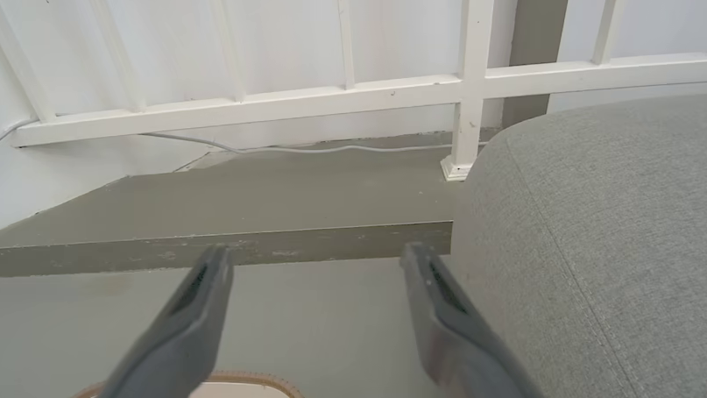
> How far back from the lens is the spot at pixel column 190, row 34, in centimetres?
about 90.1 centimetres
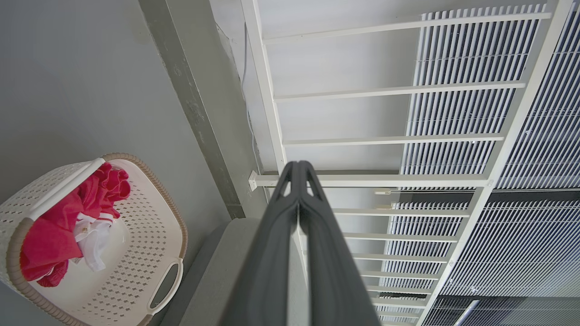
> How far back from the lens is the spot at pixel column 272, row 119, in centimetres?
about 81.4 centimetres
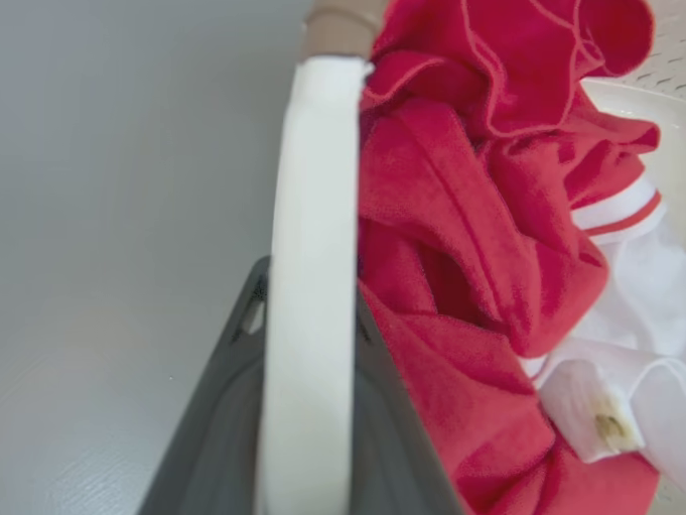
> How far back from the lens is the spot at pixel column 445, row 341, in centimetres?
about 13.3 centimetres
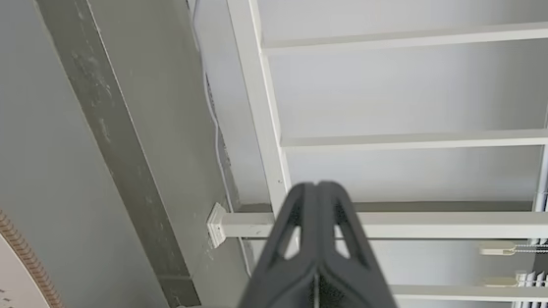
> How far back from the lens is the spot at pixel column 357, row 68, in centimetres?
about 103.0 centimetres
